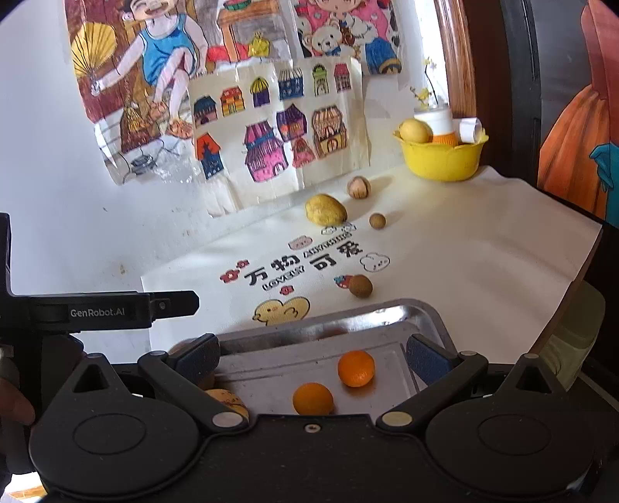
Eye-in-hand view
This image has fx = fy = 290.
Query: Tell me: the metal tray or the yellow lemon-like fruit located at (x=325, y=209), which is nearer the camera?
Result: The nearer one is the metal tray.
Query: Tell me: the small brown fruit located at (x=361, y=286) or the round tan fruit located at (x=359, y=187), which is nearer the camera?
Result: The nearer one is the small brown fruit.
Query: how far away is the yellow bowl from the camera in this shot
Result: 49.0 cm.
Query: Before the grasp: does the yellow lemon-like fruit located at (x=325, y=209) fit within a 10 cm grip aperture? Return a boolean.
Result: True
